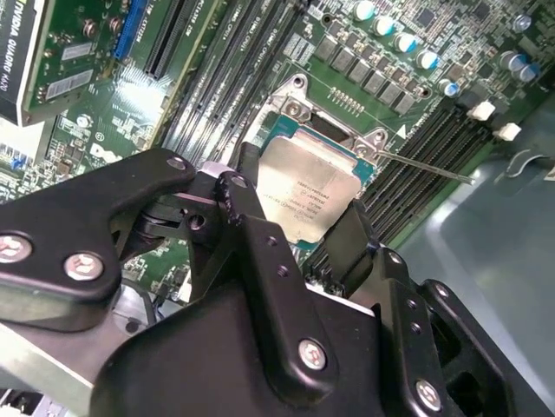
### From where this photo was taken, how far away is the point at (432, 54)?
17.0 centimetres, roughly.

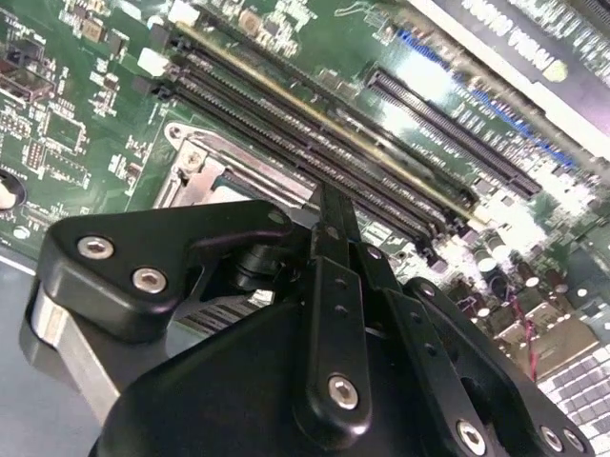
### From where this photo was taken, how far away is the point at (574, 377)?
17.5 centimetres, roughly.

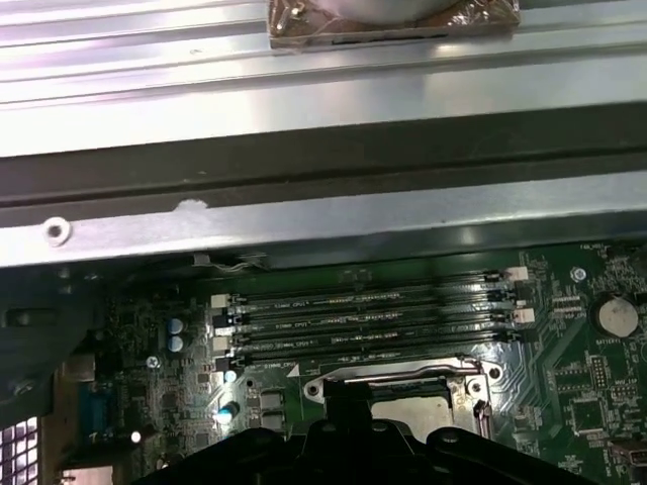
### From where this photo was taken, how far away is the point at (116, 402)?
20.8 centimetres, roughly.

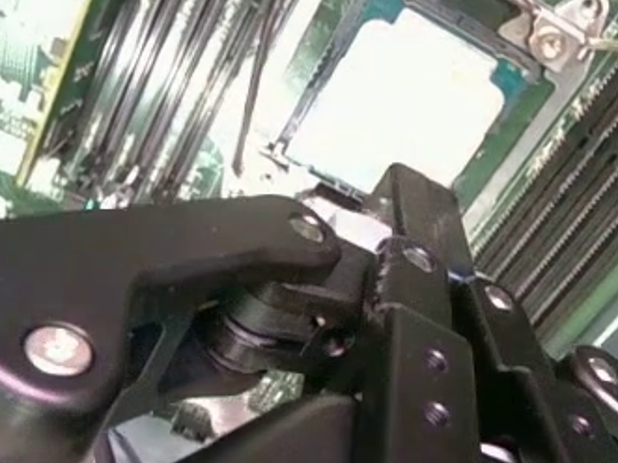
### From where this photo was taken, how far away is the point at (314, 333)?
11.2 centimetres, roughly.

